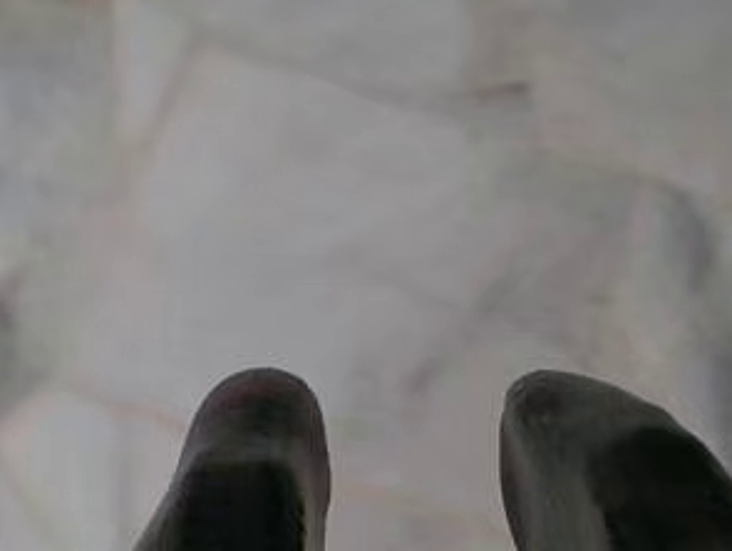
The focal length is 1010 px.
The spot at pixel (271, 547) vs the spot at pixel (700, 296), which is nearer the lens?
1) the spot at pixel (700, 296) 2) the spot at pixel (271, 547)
2)
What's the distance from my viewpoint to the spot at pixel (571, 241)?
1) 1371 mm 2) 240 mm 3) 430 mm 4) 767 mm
4)
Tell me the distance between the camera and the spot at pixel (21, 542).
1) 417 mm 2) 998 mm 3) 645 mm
3)
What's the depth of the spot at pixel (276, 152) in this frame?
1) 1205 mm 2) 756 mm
2)
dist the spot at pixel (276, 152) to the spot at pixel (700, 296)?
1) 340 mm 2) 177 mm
1)
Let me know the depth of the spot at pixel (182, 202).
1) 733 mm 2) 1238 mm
1)
